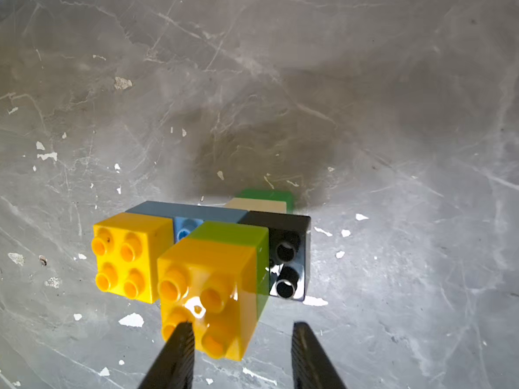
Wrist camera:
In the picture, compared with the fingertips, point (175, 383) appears lower.
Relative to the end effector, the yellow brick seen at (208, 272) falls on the left.
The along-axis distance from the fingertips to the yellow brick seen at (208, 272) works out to 12 millimetres.
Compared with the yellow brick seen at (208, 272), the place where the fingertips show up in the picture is lower.
